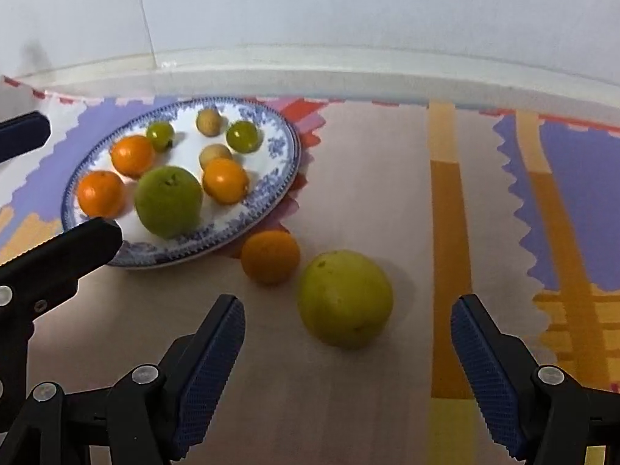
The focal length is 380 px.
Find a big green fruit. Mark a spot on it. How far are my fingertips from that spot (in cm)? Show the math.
Where the fingertips would meet: at (350, 301), depth ≈ 12.9 cm
Big green fruit: at (343, 291), depth ≈ 17.0 cm
Ahead = object depth − fingertip depth = 17.0 − 12.9 = 4.1 cm
Right of the fingertips ≈ -0.3 cm
Down from the fingertips ≈ 0.7 cm
Straight-line distance = √(ahead² + right² + down²) = √(4.1² + (-0.3)² + 0.7²) = 4.2 cm
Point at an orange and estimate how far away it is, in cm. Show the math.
Pixel: (269, 255)
Edge pixels: (240, 258), (299, 258)
Size in pixels = 299 − 240 = 59 px
Actual size ≈ 3.5 cm
Distance from the camera = focal length × actual size / size in pixels = 380 × 3.5 / 59 = 22.5 cm
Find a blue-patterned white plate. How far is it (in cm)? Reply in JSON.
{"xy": [273, 167], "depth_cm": 28.8}
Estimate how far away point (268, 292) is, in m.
0.217
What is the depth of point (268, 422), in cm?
16.0
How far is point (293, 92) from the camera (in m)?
0.365
